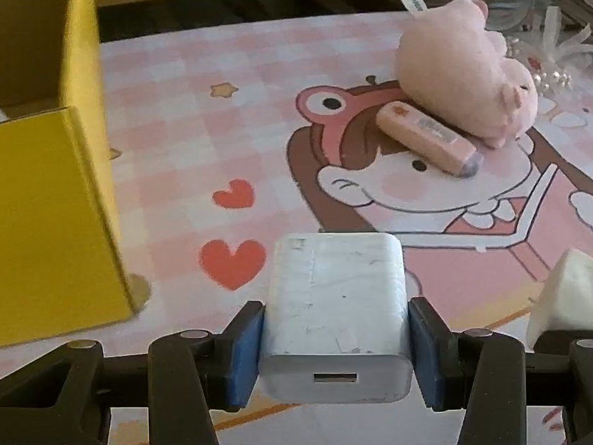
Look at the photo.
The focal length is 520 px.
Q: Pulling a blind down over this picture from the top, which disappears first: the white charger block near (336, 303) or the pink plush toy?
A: the pink plush toy
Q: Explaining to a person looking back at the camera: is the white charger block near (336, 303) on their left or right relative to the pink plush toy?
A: right
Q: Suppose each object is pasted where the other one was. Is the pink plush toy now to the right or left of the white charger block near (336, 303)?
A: left
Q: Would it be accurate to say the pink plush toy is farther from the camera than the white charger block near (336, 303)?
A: yes
